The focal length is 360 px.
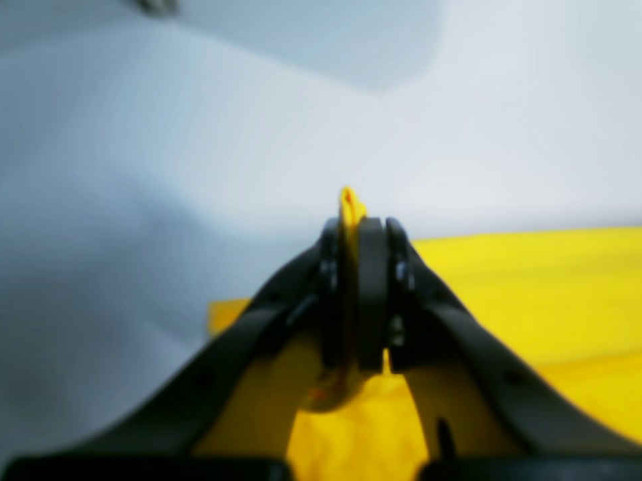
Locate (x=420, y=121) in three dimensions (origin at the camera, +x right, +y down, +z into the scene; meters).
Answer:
(0.068, -0.080, 0.240)

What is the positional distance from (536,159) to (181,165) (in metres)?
0.231

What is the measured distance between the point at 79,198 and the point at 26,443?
138 mm

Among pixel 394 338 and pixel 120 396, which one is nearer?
pixel 394 338

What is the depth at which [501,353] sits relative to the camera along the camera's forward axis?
64 mm

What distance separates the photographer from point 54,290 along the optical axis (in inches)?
8.76

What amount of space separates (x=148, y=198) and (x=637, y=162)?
31.6 centimetres

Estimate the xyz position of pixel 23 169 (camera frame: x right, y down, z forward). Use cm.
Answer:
(-18.2, -4.4, 24.3)

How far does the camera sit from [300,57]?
262mm

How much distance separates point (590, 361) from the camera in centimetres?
17.4

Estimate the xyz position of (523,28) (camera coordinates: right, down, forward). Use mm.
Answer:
(148, -155, 251)

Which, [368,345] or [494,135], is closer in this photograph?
[368,345]

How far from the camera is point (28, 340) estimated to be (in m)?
0.218

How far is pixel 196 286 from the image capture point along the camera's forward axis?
0.222 metres

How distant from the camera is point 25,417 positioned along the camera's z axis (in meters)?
0.210

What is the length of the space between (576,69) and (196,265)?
287 millimetres

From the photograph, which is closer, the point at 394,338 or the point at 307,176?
the point at 394,338

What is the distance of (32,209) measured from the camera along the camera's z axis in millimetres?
234

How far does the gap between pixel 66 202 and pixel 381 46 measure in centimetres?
23.0

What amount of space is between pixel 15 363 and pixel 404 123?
26.9cm

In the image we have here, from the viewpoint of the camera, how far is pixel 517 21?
0.830 feet
